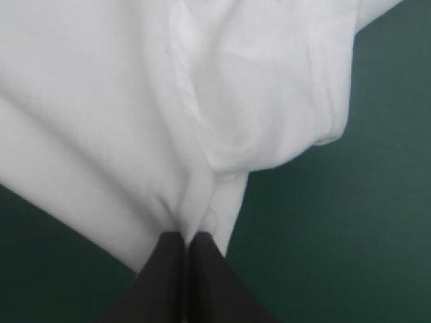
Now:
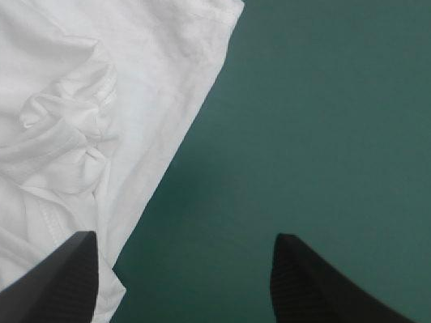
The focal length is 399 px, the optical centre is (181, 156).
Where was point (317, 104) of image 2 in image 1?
out of view
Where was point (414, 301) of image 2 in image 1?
out of view
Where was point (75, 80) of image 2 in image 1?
out of view
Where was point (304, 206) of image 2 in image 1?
out of view
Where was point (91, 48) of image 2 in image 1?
out of view
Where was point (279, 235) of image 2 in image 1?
on the gripper
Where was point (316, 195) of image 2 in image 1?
out of view
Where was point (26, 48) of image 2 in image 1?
out of view
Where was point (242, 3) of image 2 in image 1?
out of view
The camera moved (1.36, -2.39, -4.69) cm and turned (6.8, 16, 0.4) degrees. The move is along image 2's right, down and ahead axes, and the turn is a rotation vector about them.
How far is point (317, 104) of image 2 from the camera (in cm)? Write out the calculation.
Match in image 1: out of view, so can't triangulate
Depth ≈ 25.7 cm
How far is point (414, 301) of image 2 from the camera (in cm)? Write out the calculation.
Match in image 1: out of view, so can't triangulate
Depth ≈ 27.2 cm
